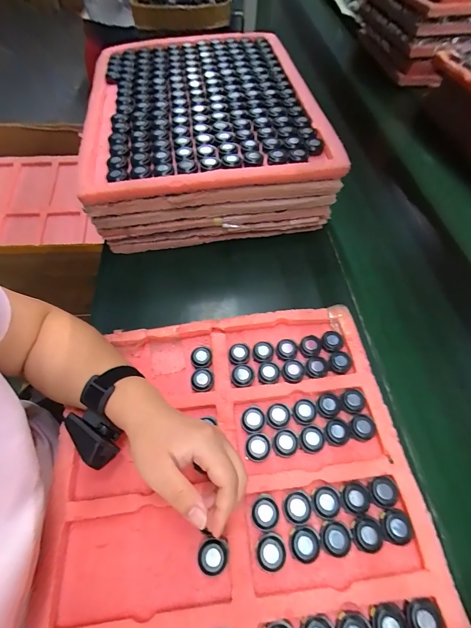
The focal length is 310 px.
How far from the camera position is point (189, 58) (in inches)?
25.57

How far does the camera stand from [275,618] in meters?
0.268

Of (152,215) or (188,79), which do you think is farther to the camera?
(188,79)

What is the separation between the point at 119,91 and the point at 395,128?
0.825 meters

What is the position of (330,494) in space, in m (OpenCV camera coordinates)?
(0.099, 0.188, 0.318)

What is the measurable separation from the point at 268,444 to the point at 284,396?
0.061 meters

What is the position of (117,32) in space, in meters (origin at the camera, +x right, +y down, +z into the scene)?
(-0.612, -1.455, 1.582)

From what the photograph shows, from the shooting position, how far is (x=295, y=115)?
500 mm

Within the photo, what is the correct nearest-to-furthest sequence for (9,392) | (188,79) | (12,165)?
1. (9,392)
2. (188,79)
3. (12,165)

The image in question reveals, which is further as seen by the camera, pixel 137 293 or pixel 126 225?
pixel 137 293

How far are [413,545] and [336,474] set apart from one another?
90 mm

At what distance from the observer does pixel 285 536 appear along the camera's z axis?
30.9cm

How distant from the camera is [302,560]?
289 mm

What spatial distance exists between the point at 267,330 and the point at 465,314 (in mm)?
353

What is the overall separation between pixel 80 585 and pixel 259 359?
0.293 m

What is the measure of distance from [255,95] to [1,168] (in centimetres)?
72.2

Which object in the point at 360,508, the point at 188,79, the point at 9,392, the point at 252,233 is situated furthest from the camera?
the point at 188,79

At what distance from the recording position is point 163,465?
248 mm

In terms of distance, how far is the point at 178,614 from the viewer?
27.3 cm

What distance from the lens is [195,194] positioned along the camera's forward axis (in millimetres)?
428

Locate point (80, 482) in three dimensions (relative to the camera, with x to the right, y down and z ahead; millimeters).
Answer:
(-172, 187, 338)

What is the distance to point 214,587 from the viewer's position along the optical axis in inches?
11.36

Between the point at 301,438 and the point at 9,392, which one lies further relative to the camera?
the point at 301,438
